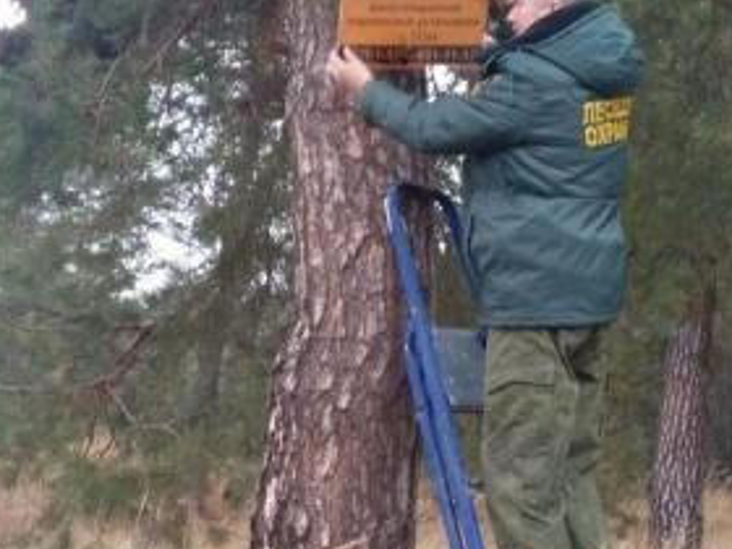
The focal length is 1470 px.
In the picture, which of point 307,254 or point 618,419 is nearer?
point 307,254

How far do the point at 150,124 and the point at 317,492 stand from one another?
276cm

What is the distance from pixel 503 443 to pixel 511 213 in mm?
600

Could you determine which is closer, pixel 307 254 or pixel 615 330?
pixel 307 254

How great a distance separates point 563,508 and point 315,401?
2.70 feet

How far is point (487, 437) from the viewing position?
149 inches

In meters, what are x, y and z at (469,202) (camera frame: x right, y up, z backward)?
(0.28, 0.20, -4.01)

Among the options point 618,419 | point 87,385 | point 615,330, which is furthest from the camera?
point 618,419

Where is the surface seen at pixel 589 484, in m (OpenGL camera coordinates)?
(0.62, -0.58, -4.07)

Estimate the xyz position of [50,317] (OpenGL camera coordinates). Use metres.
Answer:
(-1.40, -0.19, -6.56)

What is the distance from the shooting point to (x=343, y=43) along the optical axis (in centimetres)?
419

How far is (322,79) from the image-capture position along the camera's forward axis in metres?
4.48

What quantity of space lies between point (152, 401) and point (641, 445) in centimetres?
713

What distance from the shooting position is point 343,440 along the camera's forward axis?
13.9 ft

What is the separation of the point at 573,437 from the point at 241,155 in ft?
9.03

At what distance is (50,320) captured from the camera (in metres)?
6.56

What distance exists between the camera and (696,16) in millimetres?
5425

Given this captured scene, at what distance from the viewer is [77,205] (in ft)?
21.8

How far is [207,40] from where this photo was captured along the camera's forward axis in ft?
21.2

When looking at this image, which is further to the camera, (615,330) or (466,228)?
(615,330)

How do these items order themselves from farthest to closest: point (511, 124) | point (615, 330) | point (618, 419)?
point (618, 419), point (615, 330), point (511, 124)

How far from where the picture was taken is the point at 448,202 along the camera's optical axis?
4.30 meters

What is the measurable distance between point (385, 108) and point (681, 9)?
1981 mm
